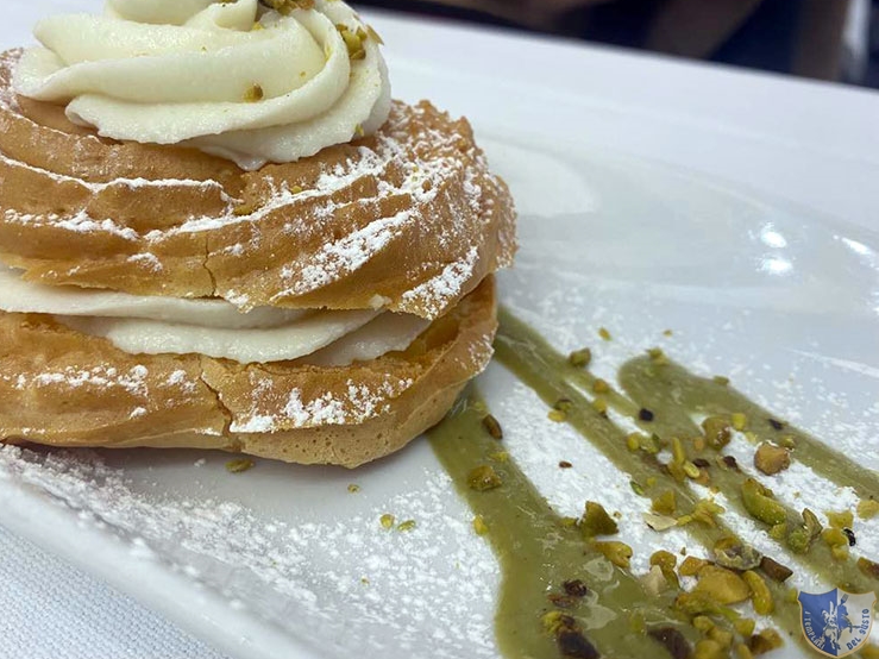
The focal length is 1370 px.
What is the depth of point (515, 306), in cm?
24.7
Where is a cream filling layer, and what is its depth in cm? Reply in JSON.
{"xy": [193, 321], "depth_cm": 19.4}
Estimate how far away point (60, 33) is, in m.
0.203
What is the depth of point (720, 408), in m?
0.219
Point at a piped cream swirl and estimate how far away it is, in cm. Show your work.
Pixel: (207, 66)
Edge pixels: (25, 51), (389, 90)
Apparent span = sqrt((389 - 25)^2 + (90 - 51)^2) = 366 px
Physical span ≈ 5.3 cm
Depth = focal length * physical span / apparent span = 1370 * 5.3 / 366 = 19.8 cm
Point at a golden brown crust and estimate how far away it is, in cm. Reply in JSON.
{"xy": [230, 213], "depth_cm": 19.2}
